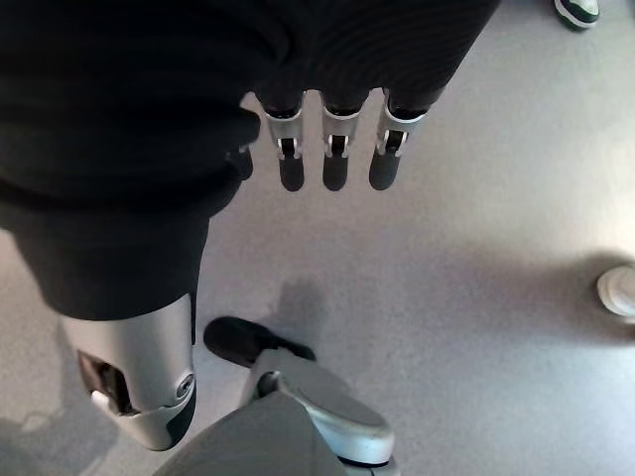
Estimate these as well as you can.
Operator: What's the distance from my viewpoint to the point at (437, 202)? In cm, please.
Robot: 65.8
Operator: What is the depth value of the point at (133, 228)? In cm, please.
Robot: 6.6
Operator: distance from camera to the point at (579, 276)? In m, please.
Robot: 0.660
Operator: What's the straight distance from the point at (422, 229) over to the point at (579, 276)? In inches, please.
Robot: 13.8
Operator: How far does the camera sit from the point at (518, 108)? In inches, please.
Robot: 28.9
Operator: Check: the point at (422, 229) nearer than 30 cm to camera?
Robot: no
